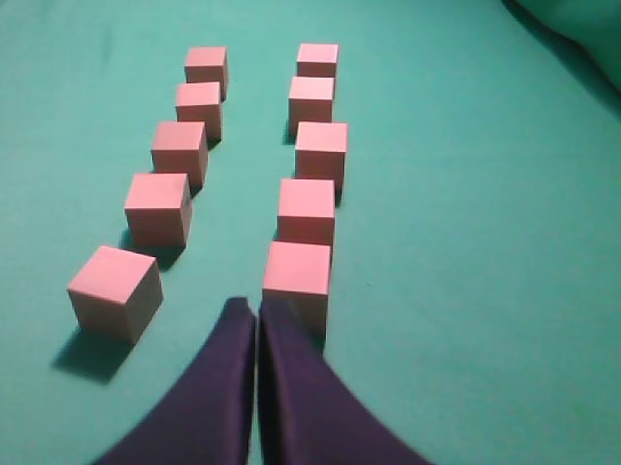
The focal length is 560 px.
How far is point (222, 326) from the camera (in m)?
0.101
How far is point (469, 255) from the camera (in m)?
0.301
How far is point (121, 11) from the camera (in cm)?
58.0
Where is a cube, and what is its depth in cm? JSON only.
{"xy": [116, 296], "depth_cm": 24.5}
